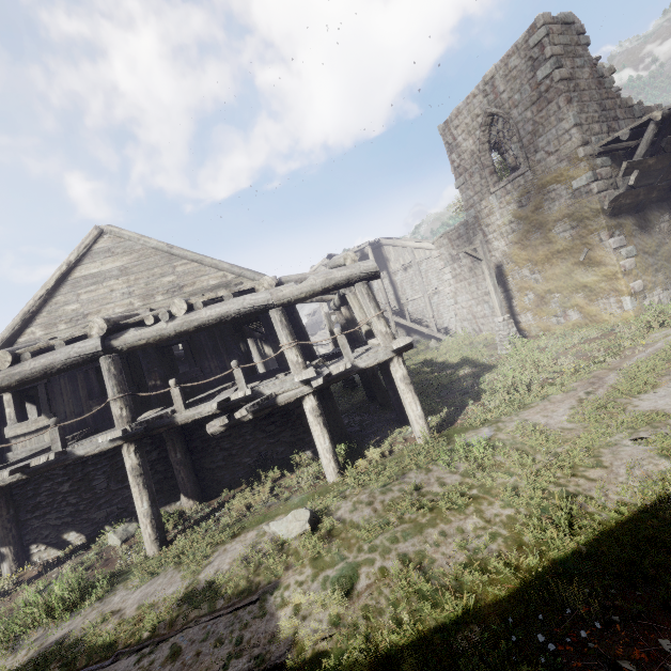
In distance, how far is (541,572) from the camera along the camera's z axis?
11.8 ft

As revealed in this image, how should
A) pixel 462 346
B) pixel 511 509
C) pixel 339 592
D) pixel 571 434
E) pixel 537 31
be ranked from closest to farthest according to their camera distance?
pixel 339 592, pixel 511 509, pixel 571 434, pixel 537 31, pixel 462 346

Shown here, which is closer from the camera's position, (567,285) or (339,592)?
(339,592)

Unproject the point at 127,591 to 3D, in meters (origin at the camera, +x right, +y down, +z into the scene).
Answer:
(-3.72, 4.58, 6.07)

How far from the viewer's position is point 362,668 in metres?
3.31

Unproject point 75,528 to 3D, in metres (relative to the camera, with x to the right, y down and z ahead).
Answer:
(-7.28, 5.40, 9.49)

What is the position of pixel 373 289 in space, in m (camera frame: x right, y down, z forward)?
(3.52, -4.31, 32.00)

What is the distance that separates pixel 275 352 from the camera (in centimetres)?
1081

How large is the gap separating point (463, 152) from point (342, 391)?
14035mm

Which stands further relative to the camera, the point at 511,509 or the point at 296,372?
the point at 296,372

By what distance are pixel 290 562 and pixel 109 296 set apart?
9.52m

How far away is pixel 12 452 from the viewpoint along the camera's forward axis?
956 cm

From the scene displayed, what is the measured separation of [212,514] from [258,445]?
2221 mm

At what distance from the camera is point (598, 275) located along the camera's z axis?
12820mm

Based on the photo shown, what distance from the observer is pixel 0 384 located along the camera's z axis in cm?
785

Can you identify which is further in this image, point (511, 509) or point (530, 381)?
point (530, 381)

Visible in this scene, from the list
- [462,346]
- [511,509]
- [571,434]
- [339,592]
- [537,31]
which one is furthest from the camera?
[462,346]

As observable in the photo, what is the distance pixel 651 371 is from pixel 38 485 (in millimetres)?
15907

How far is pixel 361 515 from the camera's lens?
615 centimetres

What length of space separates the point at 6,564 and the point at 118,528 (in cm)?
300

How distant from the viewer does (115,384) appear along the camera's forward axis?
7.99m

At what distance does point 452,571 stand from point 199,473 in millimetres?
8240

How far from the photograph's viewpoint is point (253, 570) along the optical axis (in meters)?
5.58
